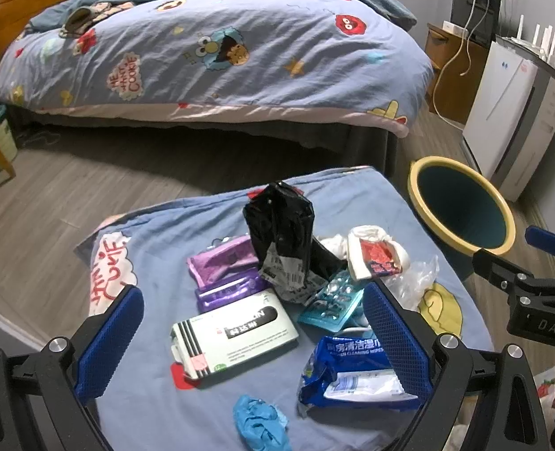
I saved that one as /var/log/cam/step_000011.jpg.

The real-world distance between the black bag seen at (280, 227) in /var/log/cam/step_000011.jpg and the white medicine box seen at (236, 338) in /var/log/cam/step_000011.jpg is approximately 0.13 metres.
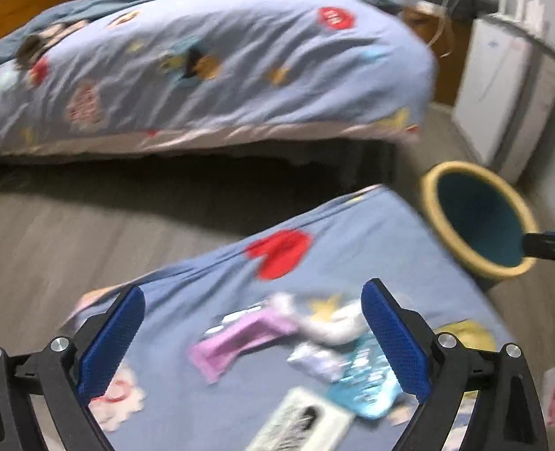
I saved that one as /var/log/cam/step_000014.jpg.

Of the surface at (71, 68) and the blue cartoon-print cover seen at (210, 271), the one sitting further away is the surface at (71, 68).
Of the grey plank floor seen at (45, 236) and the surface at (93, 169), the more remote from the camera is the surface at (93, 169).
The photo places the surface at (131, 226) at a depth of 0.69 metres.
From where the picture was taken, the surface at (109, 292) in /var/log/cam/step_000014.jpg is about 0.30 metres away.
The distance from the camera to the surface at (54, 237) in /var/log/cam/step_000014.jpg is 0.65 metres.
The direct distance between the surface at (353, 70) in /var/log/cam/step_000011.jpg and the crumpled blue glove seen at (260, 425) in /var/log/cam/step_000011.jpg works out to 0.60 metres.
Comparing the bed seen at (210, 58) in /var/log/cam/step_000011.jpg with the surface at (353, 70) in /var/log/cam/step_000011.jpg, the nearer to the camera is the surface at (353, 70) in /var/log/cam/step_000011.jpg.
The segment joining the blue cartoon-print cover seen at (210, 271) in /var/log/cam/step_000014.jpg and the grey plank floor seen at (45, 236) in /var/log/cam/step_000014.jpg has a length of 0.74 metres.
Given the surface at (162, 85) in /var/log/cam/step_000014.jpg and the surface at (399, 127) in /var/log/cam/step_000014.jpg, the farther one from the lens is the surface at (162, 85) in /var/log/cam/step_000014.jpg.
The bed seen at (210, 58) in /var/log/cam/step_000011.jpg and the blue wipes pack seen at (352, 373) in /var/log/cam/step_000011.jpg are 0.71 metres apart.
